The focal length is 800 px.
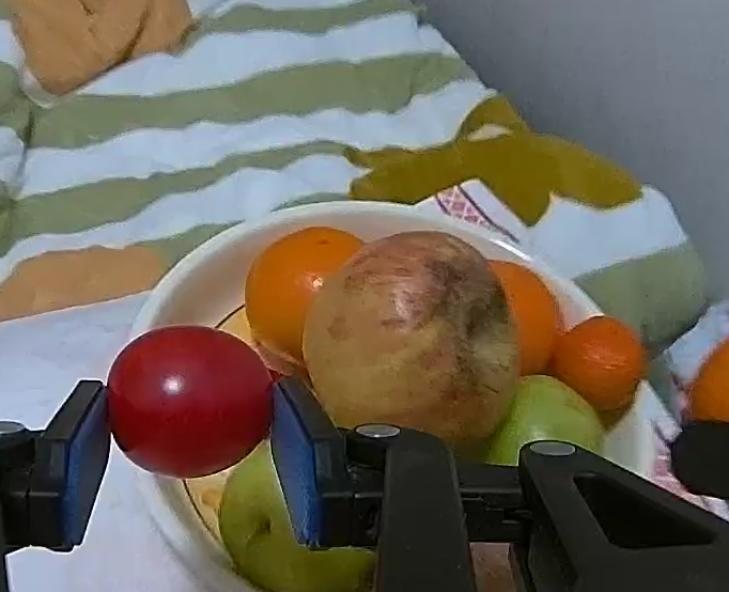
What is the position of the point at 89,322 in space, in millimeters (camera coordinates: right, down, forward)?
(-120, 13, 336)

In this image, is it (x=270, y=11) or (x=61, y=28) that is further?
(x=270, y=11)

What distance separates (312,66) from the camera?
2.655ft

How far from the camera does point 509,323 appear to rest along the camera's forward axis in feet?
0.842

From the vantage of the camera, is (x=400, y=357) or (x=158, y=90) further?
(x=158, y=90)

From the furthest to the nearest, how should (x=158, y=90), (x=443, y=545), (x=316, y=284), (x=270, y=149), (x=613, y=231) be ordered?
(x=158, y=90) > (x=270, y=149) > (x=613, y=231) > (x=316, y=284) > (x=443, y=545)

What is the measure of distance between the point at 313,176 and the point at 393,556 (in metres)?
0.554

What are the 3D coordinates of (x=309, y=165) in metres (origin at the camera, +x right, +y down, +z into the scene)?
(-0.043, -0.105, 0.635)

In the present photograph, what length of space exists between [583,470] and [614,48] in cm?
86.4

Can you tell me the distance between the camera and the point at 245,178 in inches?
24.50

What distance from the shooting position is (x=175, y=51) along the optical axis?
2.672 feet

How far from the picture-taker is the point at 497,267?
12.54 inches

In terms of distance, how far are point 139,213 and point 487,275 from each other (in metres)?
0.433

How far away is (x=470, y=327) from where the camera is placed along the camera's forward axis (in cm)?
23.8

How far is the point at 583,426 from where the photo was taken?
271mm

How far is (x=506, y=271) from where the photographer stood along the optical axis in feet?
1.041

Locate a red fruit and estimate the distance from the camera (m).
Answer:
(188, 400), 0.138 m

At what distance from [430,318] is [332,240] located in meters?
0.089
